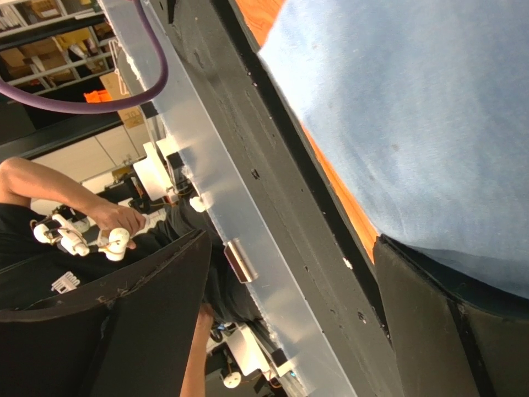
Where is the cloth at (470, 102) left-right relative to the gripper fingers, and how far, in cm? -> Right by 4.3 centimetres.
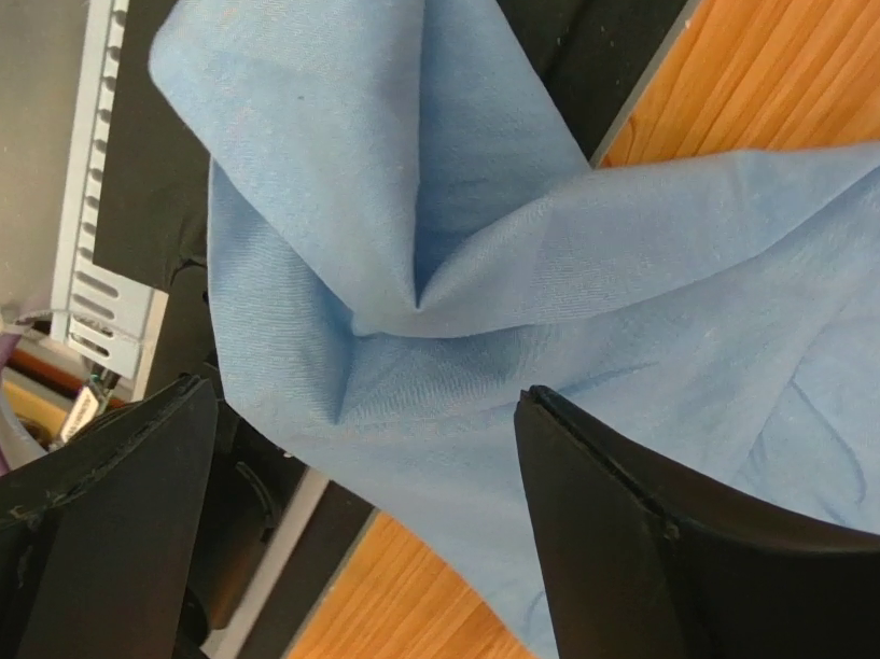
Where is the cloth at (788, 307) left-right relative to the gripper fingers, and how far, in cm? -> Right by 11.9 centimetres.
